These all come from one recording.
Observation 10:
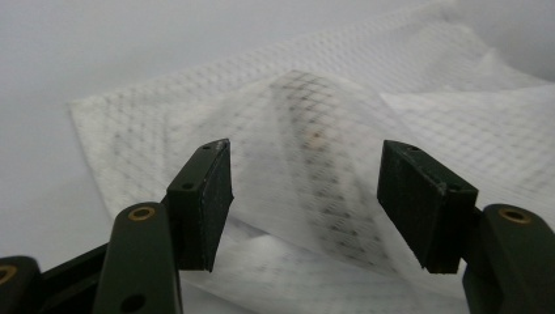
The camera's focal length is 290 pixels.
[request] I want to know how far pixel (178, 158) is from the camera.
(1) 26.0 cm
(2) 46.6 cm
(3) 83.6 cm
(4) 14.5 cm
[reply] (4)
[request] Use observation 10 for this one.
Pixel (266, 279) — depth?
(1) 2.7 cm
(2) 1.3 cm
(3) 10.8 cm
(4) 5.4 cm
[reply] (3)
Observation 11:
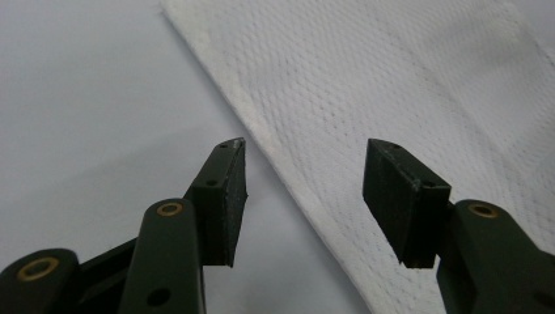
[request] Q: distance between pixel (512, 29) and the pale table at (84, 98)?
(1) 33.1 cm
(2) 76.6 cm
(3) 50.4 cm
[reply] (1)
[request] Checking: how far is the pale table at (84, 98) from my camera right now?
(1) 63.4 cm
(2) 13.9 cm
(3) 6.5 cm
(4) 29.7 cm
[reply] (2)
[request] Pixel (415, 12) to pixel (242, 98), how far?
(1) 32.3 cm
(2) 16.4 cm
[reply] (2)
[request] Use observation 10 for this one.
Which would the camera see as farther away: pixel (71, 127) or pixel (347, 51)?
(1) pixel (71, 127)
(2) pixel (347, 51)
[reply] (2)
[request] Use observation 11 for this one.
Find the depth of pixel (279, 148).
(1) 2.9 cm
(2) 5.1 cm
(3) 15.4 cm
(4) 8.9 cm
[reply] (3)
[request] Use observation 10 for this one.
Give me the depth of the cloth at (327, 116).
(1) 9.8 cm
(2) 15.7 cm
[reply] (2)
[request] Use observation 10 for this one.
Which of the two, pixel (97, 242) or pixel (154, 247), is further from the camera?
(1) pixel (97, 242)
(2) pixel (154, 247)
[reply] (1)
